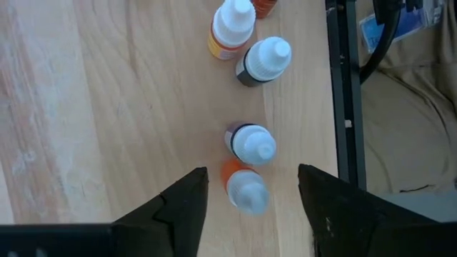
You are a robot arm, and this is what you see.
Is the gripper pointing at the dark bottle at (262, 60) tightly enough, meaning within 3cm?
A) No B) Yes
A)
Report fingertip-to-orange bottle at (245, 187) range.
1.4cm
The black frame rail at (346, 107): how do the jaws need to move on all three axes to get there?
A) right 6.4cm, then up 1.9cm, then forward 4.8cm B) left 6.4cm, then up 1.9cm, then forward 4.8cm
A)
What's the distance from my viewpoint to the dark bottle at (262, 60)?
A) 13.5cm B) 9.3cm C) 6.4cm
B)
